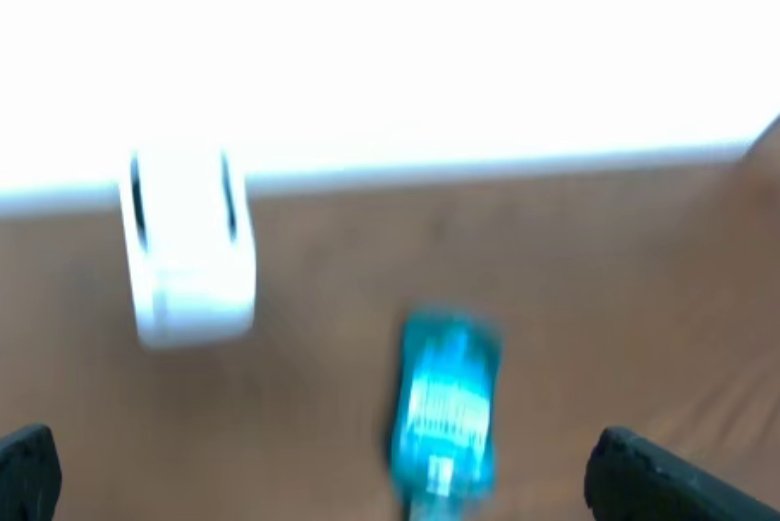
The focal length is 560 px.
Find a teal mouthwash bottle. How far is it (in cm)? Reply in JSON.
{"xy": [444, 454], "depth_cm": 36.7}
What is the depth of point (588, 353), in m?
0.49
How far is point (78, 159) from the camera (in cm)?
46.3
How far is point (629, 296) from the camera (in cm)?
54.8
